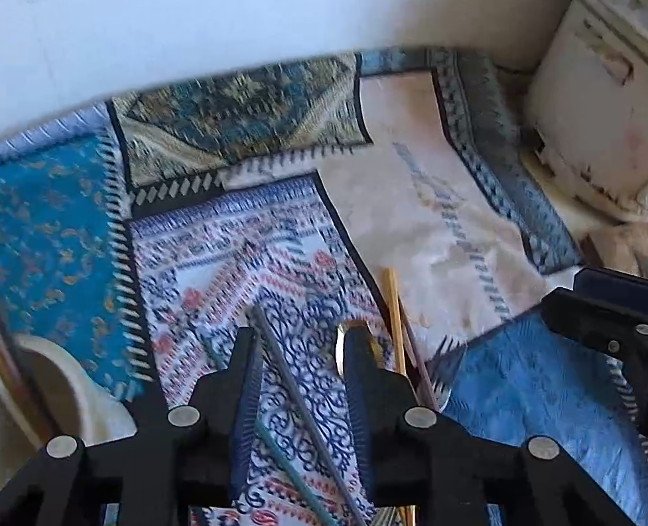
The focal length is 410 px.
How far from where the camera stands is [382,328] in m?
0.298

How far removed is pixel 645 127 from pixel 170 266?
0.454 metres

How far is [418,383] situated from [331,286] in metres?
0.098

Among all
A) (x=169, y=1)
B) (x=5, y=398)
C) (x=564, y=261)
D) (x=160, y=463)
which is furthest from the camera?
(x=564, y=261)

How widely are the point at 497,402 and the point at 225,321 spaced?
21.6 cm

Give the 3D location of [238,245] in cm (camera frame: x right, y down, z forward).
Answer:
(-6.8, -1.4, 31.8)

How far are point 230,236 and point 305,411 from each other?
0.150 meters

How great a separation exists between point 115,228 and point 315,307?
0.579 feet

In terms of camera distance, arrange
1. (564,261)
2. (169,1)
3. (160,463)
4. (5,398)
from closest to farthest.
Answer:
(160,463) < (5,398) < (169,1) < (564,261)

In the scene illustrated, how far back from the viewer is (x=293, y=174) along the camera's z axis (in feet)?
1.186

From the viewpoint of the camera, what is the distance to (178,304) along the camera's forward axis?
286 millimetres

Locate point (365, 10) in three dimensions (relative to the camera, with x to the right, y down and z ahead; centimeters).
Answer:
(4.2, -23.7, 33.0)

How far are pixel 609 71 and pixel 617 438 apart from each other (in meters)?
0.340

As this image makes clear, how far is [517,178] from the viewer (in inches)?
16.44

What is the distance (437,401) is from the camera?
0.277m

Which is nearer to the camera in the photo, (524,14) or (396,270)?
(396,270)

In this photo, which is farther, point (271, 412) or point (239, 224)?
point (239, 224)

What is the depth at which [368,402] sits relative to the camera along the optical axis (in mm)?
90

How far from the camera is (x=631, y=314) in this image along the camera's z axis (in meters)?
0.116

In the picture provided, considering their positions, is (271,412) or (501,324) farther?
(501,324)

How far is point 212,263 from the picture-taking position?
12.09 inches

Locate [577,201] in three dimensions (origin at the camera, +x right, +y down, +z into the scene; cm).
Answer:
(30.4, -6.9, 41.7)

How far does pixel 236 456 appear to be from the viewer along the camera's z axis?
0.253 ft
